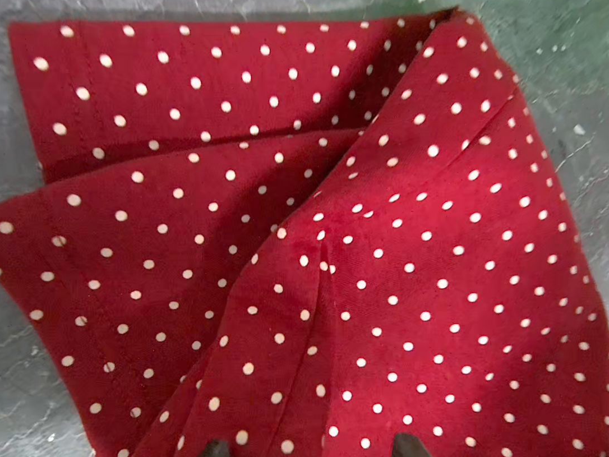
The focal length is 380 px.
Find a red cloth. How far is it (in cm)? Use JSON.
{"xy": [291, 267], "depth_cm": 11.7}
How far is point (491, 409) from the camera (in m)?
0.148
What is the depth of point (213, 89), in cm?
13.3
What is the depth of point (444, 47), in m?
0.135
